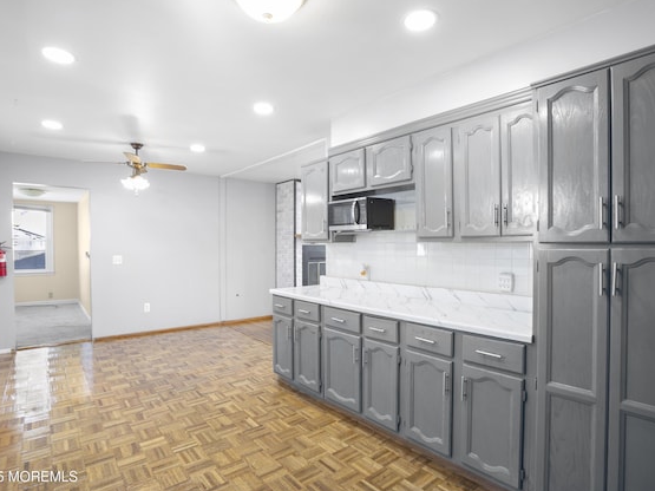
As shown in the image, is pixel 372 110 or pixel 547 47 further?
pixel 372 110

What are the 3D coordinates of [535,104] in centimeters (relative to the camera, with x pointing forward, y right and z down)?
(182, 101, -69)

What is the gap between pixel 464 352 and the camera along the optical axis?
2088 mm

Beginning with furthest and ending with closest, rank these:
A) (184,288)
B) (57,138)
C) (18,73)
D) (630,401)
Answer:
(184,288) > (57,138) > (18,73) > (630,401)

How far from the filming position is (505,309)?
2467 mm

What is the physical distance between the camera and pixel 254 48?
2350 mm

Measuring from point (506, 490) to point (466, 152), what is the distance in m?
1.94

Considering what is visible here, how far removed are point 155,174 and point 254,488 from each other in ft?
16.5

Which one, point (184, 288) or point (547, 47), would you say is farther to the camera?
point (184, 288)

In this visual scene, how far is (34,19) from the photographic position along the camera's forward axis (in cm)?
206

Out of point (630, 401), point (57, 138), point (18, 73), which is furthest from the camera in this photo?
point (57, 138)

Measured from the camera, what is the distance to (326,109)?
3424mm

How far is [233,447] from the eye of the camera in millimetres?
2559

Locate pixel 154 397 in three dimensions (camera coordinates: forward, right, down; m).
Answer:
(3.45, -1.55, 1.36)

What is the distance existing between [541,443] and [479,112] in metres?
1.86

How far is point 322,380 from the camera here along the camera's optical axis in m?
3.12

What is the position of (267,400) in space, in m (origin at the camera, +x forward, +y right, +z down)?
(3.32, -0.52, 1.35)

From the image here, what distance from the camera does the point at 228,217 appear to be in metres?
6.60

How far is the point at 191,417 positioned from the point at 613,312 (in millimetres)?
2913

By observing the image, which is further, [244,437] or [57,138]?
[57,138]

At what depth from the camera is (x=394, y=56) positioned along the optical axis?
8.01 feet

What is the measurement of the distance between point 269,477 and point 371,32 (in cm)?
264

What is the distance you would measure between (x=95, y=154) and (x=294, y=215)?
3.03 metres
